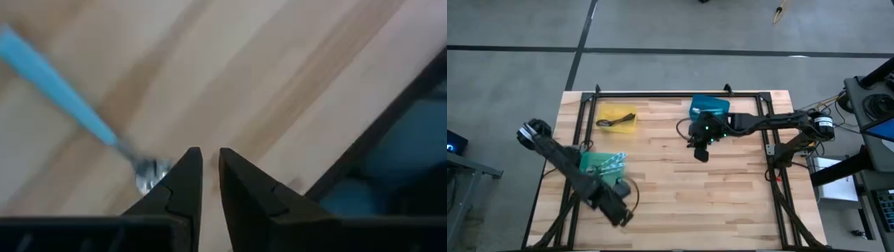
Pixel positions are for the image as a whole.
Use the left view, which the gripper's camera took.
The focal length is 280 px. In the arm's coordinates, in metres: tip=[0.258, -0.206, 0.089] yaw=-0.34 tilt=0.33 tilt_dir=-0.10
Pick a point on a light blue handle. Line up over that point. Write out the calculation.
Light blue handle: pixel (57, 87)
Where the gripper would land: (159, 103)
Offset right in the picture: about -0.065 m
Offset up in the picture: about 0.017 m
Picture right, in the arm's axes = (cos(yaw), sin(yaw)) = (cos(-0.34), sin(-0.34)) = (0.943, -0.333)
Picture up, in the arm's axes = (-sin(yaw), cos(yaw)) = (0.333, 0.943)
Move = offset right * picture right + offset up * picture up = -0.065 * (0.943, -0.333) + 0.017 * (0.333, 0.943) = (-0.056, 0.038) m
New position = tip + move = (0.258, -0.206) + (-0.056, 0.038) = (0.202, -0.168) m
Length of the move = sqrt((-0.056)^2 + 0.038^2) = 0.068 m
Already lined up (within 0.02 m)? 0.068 >= 0.02, so no
